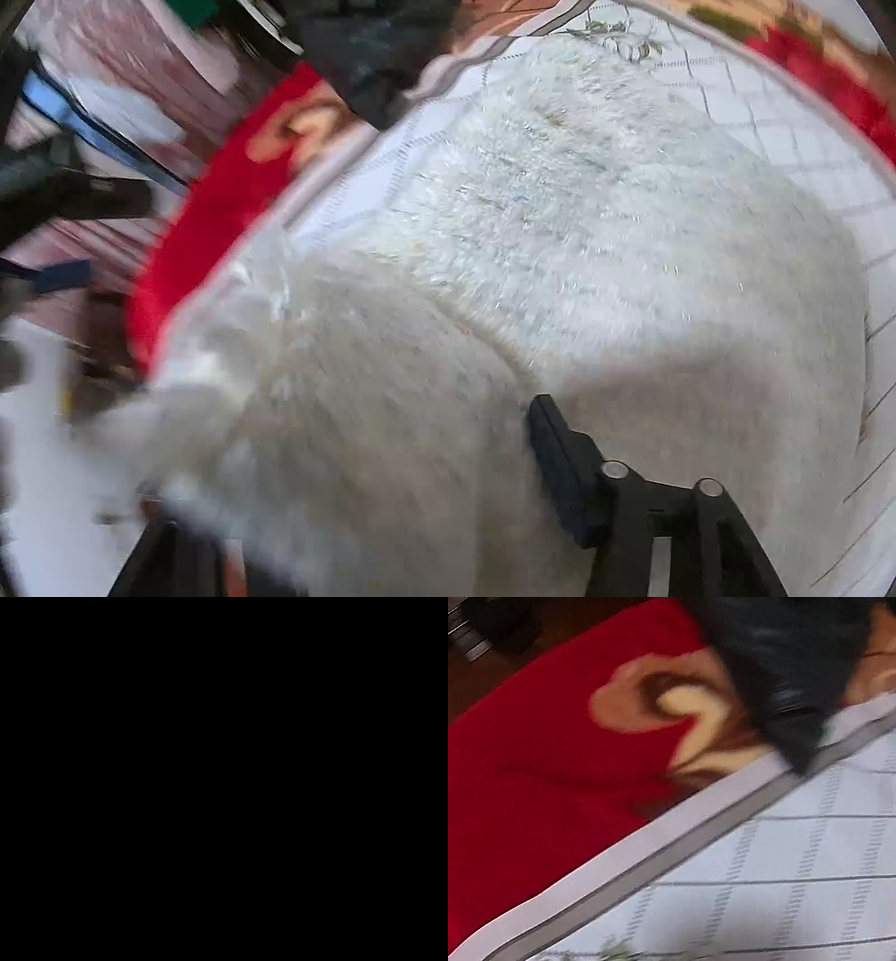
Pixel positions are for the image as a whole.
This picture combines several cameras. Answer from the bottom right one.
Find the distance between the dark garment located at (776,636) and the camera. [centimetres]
32.6 centimetres
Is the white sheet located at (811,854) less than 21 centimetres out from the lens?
no
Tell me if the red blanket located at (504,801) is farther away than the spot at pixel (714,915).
yes
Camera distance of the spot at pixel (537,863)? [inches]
11.0 inches
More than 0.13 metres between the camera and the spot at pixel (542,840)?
yes
